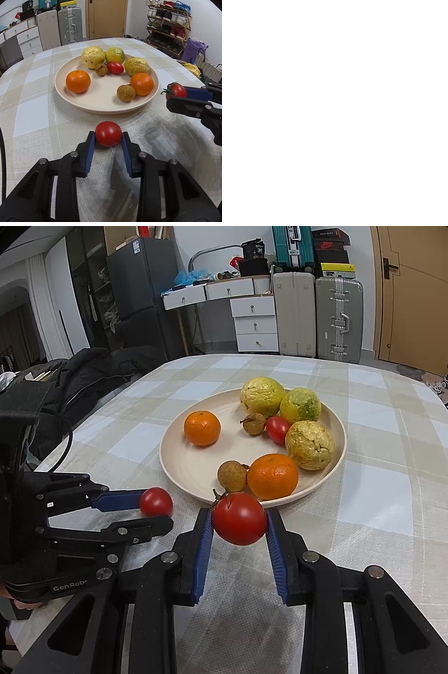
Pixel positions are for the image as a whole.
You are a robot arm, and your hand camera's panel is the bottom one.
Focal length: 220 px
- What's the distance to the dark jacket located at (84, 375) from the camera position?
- Approximately 65.1 centimeters
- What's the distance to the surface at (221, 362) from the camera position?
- Approximately 50.0 centimeters
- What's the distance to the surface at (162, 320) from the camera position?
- Approximately 183.2 centimeters
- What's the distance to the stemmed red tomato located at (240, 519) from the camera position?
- Approximately 10.5 centimeters
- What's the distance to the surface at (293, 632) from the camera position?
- Approximately 9.9 centimeters
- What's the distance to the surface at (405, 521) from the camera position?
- Approximately 13.6 centimeters
